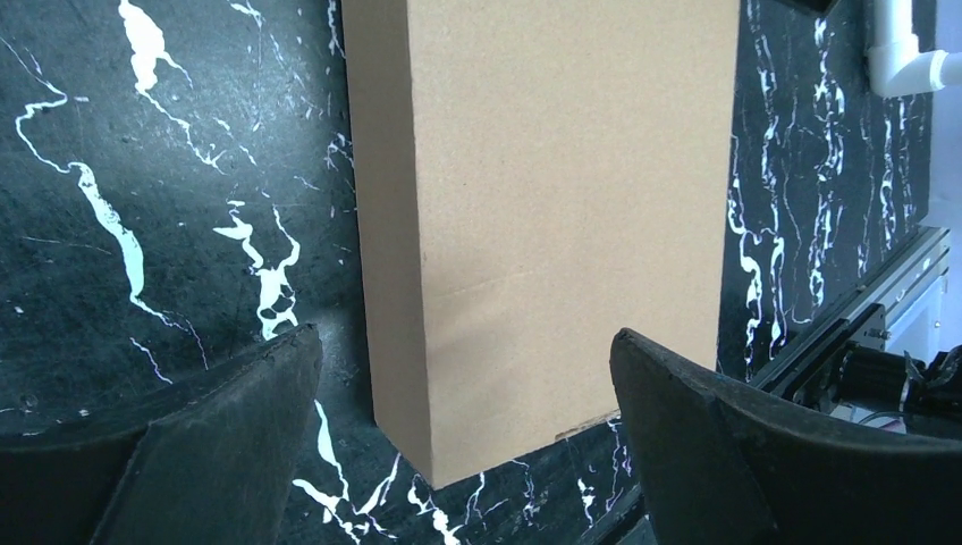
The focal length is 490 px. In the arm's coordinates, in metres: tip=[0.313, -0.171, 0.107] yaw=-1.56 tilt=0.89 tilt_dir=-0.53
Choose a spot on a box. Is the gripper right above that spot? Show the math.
Box: at (542, 108)
Where the gripper would land: (415, 314)
Offset right in the picture ≈ 0.049 m
Offset up in the picture ≈ 0.075 m
Picture right, in the arm's axes = (cos(yaw), sin(yaw)) = (cos(-1.56), sin(-1.56)) = (0.011, -1.000)
Picture up, in the arm's axes = (-sin(yaw), cos(yaw)) = (1.000, 0.011)
Move = offset right × picture right + offset up × picture up = 0.049 × (0.011, -1.000) + 0.075 × (1.000, 0.011) = (0.076, -0.048) m
Target = tip + move = (0.313, -0.171) + (0.076, -0.048) = (0.389, -0.219) m
Distance to move = √(0.076² + (-0.048)²) = 0.090 m
Lined up (within 0.02 m)? 0.090 ≥ 0.02, so no
